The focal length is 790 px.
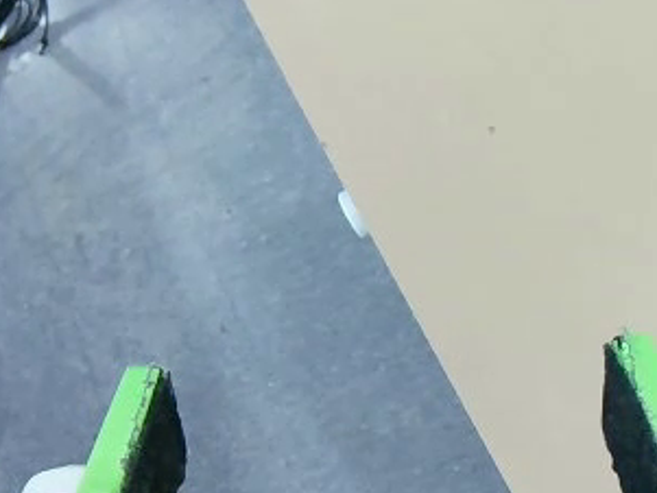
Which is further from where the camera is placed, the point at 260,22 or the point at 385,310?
the point at 385,310

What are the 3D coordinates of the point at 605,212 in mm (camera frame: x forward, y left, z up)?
(351, -128, 14)

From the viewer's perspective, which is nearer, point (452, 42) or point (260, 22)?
point (452, 42)

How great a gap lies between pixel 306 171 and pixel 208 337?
0.330 m

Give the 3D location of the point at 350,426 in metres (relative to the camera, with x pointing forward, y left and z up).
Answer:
(1.234, -0.033, -0.286)

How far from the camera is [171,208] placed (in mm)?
1411

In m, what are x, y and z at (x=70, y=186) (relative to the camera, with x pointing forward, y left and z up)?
(1.482, 0.501, 0.109)

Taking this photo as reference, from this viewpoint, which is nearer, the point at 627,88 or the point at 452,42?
the point at 627,88

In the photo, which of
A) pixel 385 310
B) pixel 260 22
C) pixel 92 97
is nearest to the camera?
pixel 260 22

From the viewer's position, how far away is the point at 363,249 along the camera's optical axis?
4.253 ft

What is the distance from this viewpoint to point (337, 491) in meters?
1.215

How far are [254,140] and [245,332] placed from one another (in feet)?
1.120

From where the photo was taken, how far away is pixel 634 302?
1.112 feet

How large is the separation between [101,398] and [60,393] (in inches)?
3.53

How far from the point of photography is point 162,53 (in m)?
1.498

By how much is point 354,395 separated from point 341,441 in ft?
0.250

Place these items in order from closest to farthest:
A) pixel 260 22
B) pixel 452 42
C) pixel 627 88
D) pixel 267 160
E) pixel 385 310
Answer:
pixel 627 88, pixel 452 42, pixel 260 22, pixel 385 310, pixel 267 160

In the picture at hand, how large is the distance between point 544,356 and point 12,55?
1.566m

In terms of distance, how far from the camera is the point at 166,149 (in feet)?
4.734

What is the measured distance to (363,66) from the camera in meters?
0.400

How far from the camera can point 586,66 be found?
0.368 meters

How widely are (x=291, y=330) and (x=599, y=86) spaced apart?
97.5cm

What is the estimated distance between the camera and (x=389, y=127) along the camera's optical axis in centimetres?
38.9
